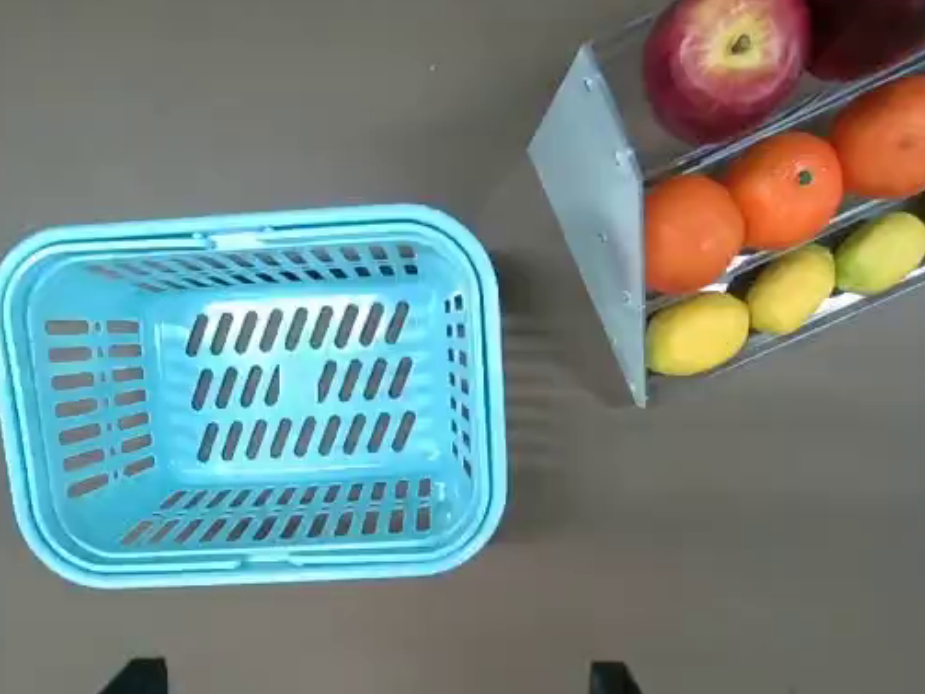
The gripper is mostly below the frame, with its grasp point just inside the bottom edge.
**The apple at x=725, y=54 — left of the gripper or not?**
no

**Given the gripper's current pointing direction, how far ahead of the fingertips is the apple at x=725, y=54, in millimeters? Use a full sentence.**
The apple at x=725, y=54 lies ahead of the gripper tips, along the gripper axis, by 217 mm.

